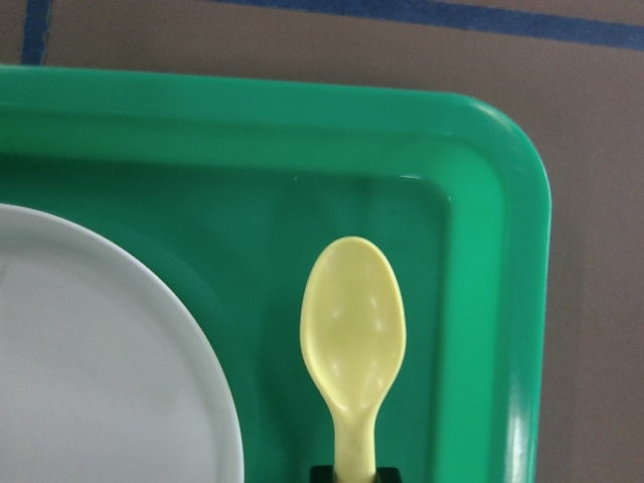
I want to know how far the spot at pixel (561, 92) is from the camera. Reply in plain English.

The depth is 7.5 inches.

Depth estimate for the spot at pixel (368, 105), please. Reply in plain English.

It's roughly 5.9 inches from the lens.

Tell me the distance from the viewpoint to the spot at pixel (142, 211). Reply in plain English.

Close to 7.1 inches.

What is the depth value of the spot at pixel (605, 285)? Reply in plain English.

Somewhere near 7.6 inches.

